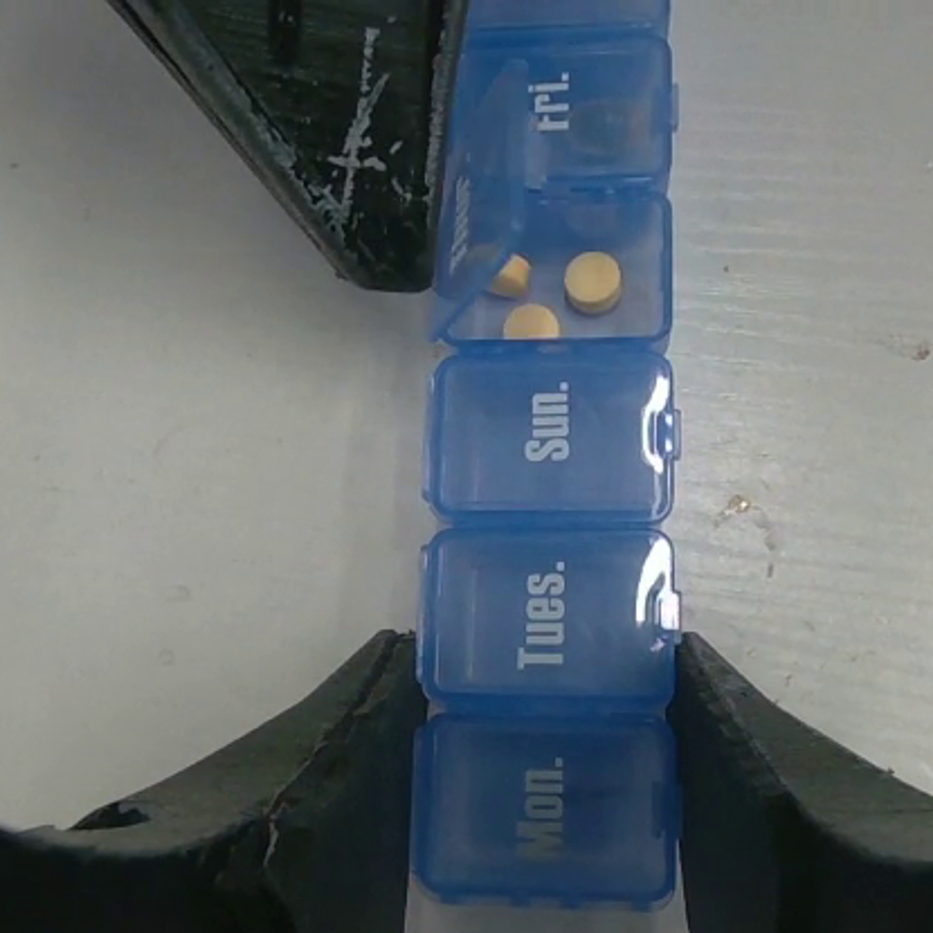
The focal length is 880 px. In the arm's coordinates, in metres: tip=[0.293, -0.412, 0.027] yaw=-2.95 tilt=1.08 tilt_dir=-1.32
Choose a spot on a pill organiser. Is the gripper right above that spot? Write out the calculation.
Pill organiser: pixel (547, 596)
Spot straight below the gripper: (547, 655)
Offset right in the image ≈ 0.002 m
Offset up in the image ≈ 0.008 m
Image right, in the arm's axes = (cos(yaw), sin(yaw)) = (cos(-2.95), sin(-2.95)) = (-0.982, -0.190)
Image up, in the arm's axes = (-sin(yaw), cos(yaw)) = (0.190, -0.982)
Move = offset right × image right + offset up × image up = 0.002 × (-0.982, -0.190) + 0.008 × (0.190, -0.982) = (0.000, -0.008) m
New position = tip + move = (0.293, -0.412) + (0.000, -0.008) = (0.293, -0.420) m
Distance to move = √(0.000² + (-0.008)²) = 0.008 m
Lined up (within 0.02 m)? 0.008 < 0.02, so yes
